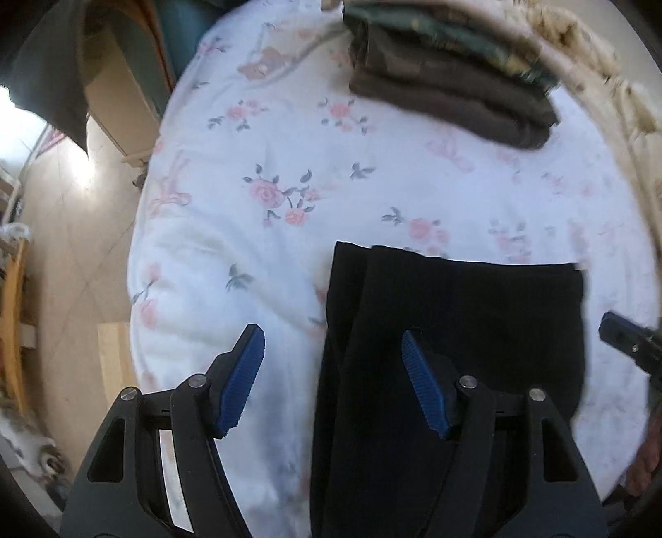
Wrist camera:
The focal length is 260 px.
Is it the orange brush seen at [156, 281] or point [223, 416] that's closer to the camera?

can't see any orange brush

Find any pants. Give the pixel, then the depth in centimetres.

[454, 331], 13.4 centimetres

